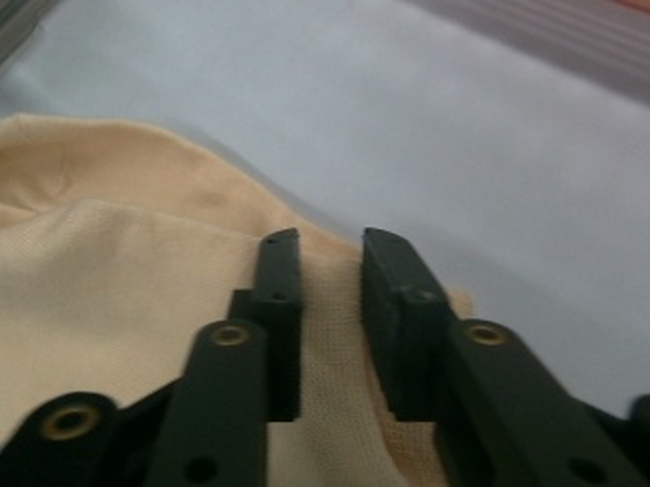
How much distance separates the camera from pixel 642,392 (m)? Reply in plain English. Answer: The depth is 0.109 meters.
At what distance from the camera does pixel 462,350 appear (m)? Reply in plain English. Answer: 0.067 meters.
Need the farther of pixel 224,348 and pixel 116,276 from the camera. Reply in plain English. Answer: Pixel 116,276 is the farther one.
Work out how far pixel 403,86 is from the camera's viewpoint. In m, please. Reply in plain English. Answer: Approximately 0.146 meters.
